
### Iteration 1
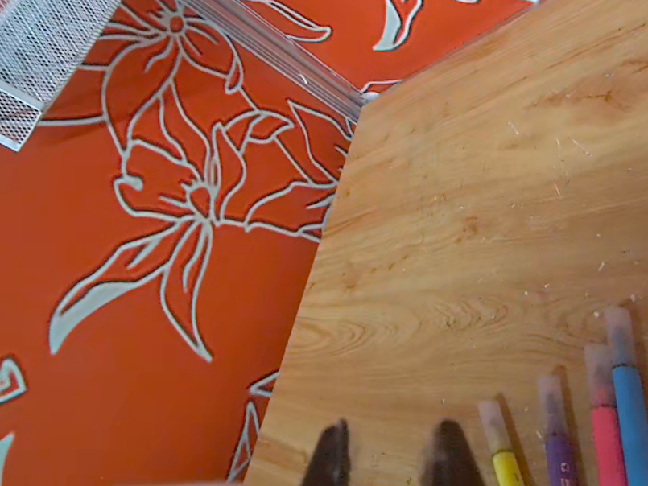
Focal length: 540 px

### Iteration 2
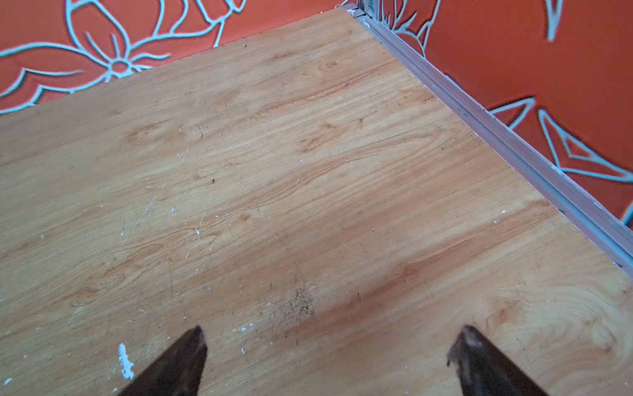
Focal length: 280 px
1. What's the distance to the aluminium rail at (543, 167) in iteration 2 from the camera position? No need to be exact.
Approx. 0.31 meters.
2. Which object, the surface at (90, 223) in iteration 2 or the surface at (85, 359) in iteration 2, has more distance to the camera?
The surface at (90, 223) in iteration 2.
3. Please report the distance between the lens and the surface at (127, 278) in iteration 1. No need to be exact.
Approx. 0.67 meters.
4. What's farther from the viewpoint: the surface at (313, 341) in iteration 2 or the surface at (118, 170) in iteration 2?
The surface at (118, 170) in iteration 2.
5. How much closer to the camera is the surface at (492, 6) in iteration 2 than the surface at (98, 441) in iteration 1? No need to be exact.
0.33 meters.
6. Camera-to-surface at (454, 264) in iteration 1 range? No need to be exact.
Approx. 0.50 meters.
